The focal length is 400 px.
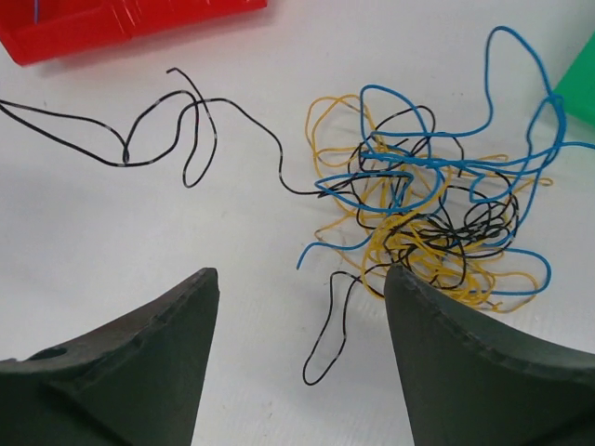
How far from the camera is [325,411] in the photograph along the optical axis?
0.819 ft

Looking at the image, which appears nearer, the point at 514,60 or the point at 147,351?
the point at 147,351

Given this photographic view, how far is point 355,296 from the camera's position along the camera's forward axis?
261 millimetres

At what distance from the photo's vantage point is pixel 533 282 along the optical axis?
0.23m

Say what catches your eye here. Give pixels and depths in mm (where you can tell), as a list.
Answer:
- cables (430, 214)
- table (114, 242): 325 mm

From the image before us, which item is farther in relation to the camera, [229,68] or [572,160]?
[229,68]

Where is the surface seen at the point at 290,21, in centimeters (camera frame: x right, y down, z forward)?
(-0.6, -16.4, 32.7)

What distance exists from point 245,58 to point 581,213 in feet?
0.87

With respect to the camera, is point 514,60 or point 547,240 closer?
point 547,240

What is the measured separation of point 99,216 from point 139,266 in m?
0.06

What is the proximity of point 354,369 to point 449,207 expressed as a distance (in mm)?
120

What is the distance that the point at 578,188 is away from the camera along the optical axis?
23.9 cm

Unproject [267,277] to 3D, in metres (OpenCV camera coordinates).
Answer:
(-0.021, 0.038, 0.281)

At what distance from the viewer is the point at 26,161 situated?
1.226 feet

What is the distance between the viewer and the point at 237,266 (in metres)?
0.29

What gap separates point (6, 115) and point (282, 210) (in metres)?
0.31

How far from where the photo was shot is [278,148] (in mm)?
302

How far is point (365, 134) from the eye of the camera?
286mm
